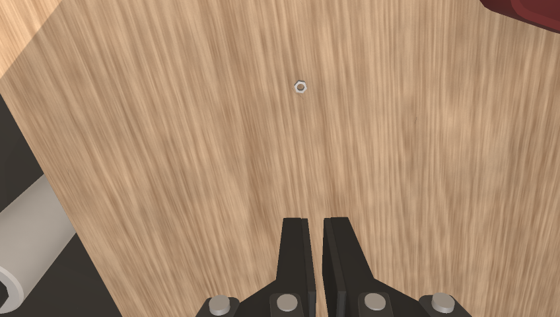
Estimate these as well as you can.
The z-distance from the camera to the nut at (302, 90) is 0.314 m.
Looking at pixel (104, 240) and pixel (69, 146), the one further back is pixel (104, 240).
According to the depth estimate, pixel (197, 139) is 0.341 m from the camera.
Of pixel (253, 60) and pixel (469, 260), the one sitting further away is pixel (469, 260).
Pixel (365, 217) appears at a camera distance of 0.382 m.
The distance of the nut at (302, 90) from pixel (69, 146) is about 0.226 m.
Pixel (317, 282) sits 0.428 m from the camera.
